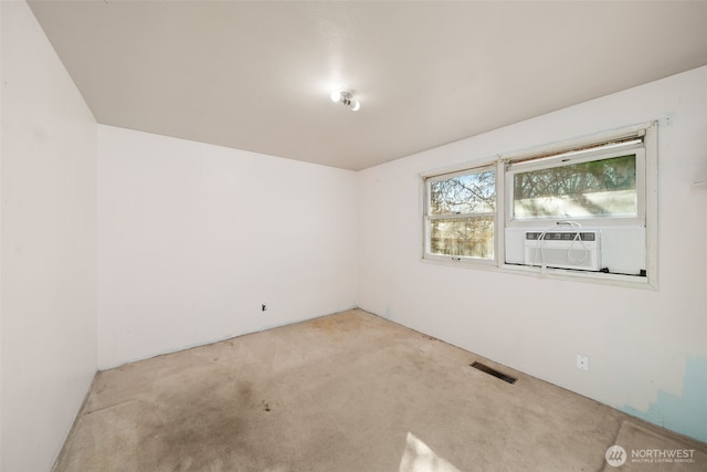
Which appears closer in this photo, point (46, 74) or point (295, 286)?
point (46, 74)

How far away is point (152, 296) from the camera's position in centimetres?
279

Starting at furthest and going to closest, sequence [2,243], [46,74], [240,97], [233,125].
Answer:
[233,125] > [240,97] > [46,74] > [2,243]

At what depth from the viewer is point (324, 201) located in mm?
4117

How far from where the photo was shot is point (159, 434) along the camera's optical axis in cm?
174

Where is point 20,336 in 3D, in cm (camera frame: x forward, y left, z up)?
(122, 153, -46)

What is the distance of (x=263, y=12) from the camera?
4.20 feet

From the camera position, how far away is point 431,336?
3.31 m

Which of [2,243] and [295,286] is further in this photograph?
[295,286]

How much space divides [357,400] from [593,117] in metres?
2.93

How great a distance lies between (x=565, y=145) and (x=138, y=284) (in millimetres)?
4227

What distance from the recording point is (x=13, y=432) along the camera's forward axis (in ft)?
3.76

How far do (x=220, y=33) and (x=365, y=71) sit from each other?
0.85 metres

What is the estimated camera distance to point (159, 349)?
2.83m

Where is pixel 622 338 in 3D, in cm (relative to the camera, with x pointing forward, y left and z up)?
(196, -200, -76)

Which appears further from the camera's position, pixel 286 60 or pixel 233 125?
pixel 233 125

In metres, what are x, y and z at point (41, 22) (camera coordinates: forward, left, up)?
(1.32, 1.56, 1.07)

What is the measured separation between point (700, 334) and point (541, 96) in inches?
74.9

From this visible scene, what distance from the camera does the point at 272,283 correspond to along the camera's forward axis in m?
3.63

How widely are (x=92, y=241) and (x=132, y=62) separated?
5.43 ft

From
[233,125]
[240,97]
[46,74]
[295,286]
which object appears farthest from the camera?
[295,286]

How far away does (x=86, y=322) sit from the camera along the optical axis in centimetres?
219

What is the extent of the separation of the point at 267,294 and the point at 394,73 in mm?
2991
